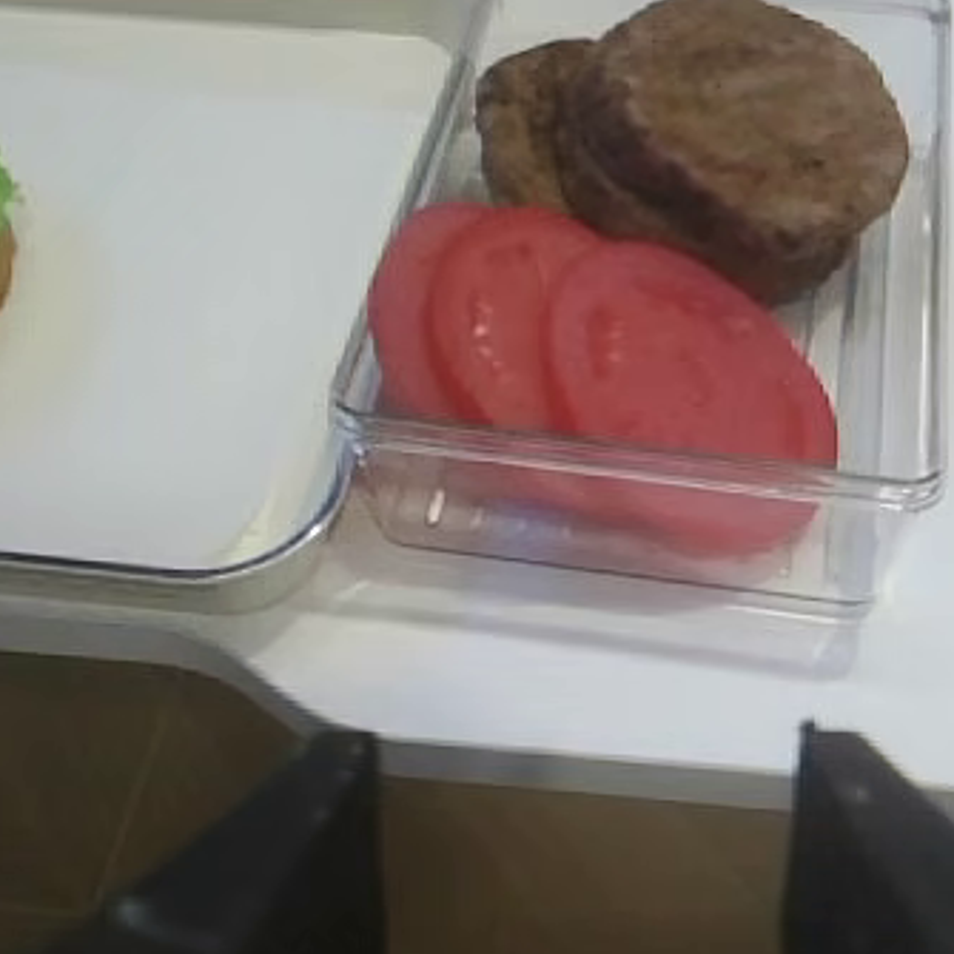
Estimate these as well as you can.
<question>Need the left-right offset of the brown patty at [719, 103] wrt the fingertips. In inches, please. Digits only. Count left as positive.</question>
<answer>-1.4</answer>
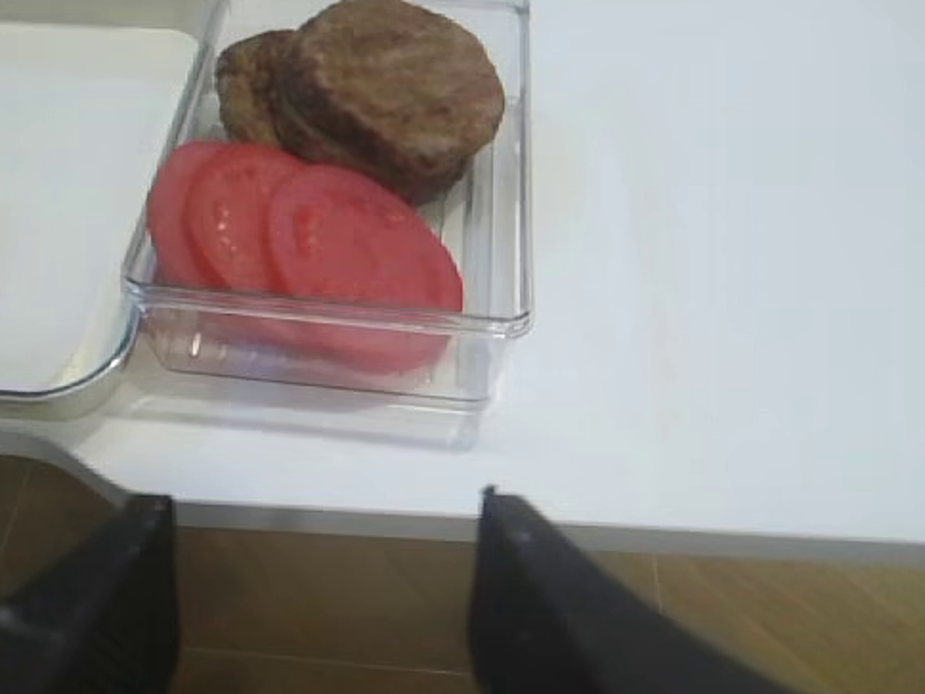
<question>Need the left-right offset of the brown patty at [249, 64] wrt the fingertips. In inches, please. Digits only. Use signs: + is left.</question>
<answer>1.2</answer>
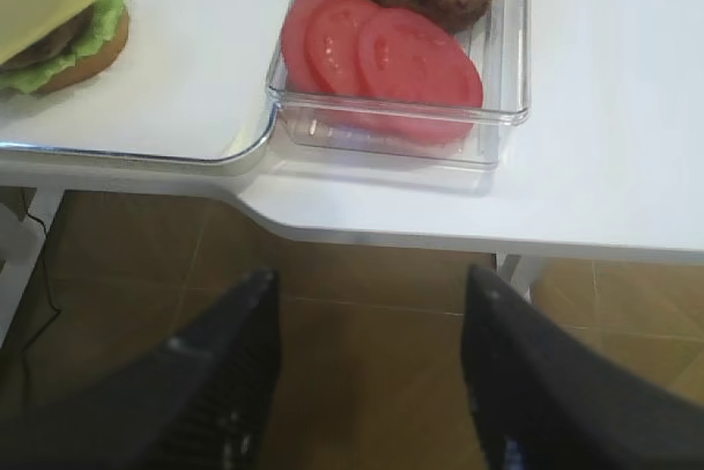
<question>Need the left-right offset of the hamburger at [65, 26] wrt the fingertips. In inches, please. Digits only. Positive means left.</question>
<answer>6.8</answer>
